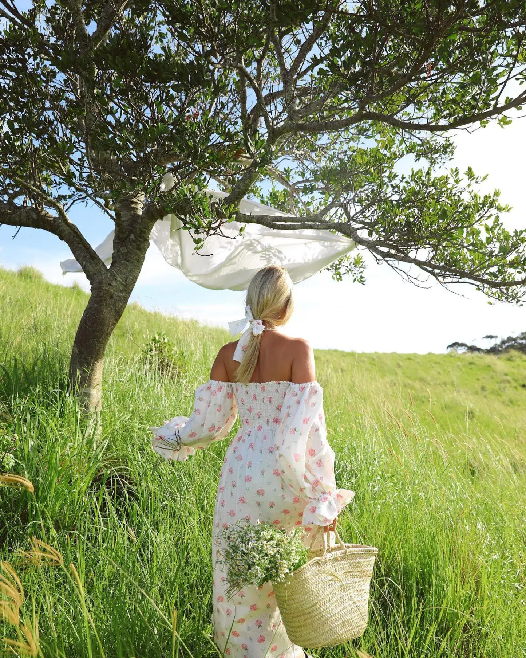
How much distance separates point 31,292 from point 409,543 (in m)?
9.85

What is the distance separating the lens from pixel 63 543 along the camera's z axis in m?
3.36

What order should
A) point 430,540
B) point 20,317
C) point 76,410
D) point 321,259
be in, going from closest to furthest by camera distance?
point 430,540, point 76,410, point 321,259, point 20,317

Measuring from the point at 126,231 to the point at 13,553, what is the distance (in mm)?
3160

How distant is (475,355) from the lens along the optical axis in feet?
67.7

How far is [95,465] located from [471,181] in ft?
15.2

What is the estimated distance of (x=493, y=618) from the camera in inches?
113

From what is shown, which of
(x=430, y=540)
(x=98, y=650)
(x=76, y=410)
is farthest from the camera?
(x=76, y=410)

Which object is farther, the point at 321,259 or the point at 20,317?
the point at 20,317

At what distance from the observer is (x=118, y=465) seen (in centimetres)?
449

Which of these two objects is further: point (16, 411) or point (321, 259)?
point (321, 259)

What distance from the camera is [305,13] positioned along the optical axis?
305 cm

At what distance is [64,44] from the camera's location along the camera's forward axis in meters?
3.88

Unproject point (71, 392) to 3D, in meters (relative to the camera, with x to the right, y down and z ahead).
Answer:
(-1.87, 0.62, 4.64)

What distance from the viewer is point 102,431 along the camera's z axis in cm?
460

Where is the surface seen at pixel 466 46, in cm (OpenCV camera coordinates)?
(160, -221, 374)

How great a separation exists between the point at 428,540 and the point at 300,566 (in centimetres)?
157

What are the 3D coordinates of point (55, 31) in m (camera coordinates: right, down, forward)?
(-1.81, -2.59, 4.15)

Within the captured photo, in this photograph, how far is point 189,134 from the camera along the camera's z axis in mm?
3201

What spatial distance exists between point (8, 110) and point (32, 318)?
4106mm

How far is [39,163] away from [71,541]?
9.74 feet

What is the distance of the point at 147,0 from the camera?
352 cm

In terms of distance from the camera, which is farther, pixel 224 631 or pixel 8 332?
pixel 8 332
